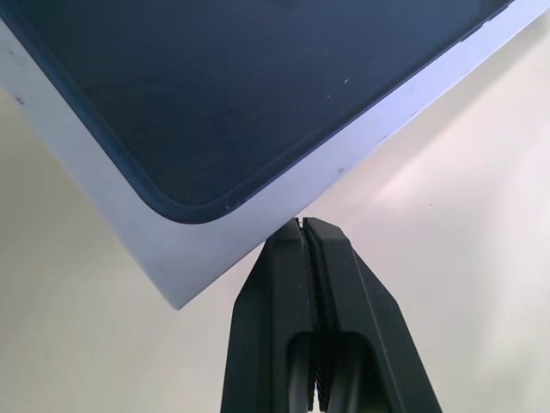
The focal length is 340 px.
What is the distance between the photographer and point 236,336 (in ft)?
0.203

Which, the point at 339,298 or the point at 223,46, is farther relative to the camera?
the point at 223,46

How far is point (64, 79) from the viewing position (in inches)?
3.50

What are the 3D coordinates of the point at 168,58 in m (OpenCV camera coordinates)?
(-0.028, -0.042, 0.095)

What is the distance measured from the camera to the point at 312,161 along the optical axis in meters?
0.093

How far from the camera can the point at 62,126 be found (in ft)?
0.279

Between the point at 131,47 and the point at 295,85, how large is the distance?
0.047 metres

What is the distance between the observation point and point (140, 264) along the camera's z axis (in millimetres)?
77

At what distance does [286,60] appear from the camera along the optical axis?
4.02 inches

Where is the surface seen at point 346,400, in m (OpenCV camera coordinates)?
(0.014, 0.036, 0.063)

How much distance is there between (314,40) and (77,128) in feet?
0.241

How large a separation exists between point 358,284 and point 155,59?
3.13 inches

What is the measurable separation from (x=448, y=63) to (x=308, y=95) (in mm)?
52

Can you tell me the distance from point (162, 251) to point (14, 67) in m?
0.065

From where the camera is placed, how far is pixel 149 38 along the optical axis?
9.5cm

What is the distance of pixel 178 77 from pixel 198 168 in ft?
0.092

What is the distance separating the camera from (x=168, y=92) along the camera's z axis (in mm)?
92

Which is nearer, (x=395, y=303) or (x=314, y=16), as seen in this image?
(x=395, y=303)

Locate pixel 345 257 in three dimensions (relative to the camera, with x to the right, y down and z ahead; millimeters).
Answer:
(17, 11, 74)

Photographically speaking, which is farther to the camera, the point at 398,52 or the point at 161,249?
the point at 398,52

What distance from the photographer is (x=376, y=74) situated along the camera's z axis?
107 millimetres
